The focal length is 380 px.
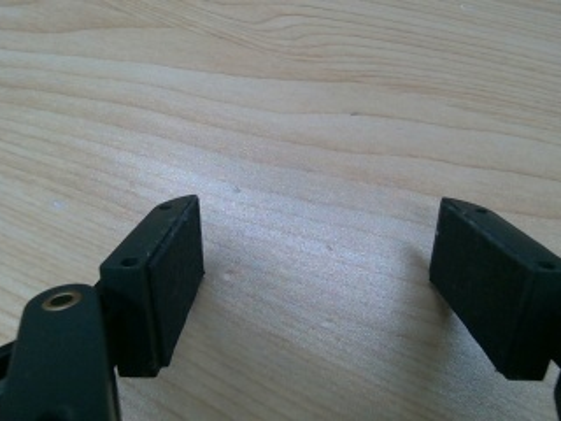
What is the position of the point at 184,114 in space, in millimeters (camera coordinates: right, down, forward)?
(-36, -37, 146)

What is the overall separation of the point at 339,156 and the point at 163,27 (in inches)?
3.96

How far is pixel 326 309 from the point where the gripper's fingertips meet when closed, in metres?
0.023

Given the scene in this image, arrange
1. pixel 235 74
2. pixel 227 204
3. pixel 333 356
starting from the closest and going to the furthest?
pixel 333 356 → pixel 227 204 → pixel 235 74

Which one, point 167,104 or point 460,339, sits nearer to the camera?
point 460,339

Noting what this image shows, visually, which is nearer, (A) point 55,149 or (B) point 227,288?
(B) point 227,288

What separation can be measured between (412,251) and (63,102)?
141 mm

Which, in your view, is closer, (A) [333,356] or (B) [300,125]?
(A) [333,356]

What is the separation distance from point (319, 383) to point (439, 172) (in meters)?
0.081

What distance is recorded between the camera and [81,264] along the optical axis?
0.119m

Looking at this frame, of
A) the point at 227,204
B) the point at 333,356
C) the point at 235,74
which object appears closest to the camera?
the point at 333,356

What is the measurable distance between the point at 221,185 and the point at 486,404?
0.102m

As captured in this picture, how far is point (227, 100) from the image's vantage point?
149 mm

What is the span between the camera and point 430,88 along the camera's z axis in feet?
0.498

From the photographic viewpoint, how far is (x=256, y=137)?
5.55 inches

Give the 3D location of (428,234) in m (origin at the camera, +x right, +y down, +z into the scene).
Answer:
(0.048, 0.008, 0.122)

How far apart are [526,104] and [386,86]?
55 millimetres

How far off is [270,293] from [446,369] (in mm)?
53

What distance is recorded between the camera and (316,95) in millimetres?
150

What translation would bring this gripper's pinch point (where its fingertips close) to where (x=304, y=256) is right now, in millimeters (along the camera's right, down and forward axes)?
(-3, 8, 8)

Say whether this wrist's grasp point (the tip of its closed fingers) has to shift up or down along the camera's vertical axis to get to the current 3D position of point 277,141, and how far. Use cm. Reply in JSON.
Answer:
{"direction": "up", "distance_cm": 3.2}

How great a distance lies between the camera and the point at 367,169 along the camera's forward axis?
0.134 meters

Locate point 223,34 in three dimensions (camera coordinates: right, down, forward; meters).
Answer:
(-0.025, -0.077, 0.167)

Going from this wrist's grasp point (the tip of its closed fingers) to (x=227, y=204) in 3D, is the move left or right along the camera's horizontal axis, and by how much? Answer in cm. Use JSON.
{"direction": "left", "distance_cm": 2.9}

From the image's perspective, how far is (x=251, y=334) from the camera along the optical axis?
109 millimetres

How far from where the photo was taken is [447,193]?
5.10 inches

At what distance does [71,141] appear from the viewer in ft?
0.462
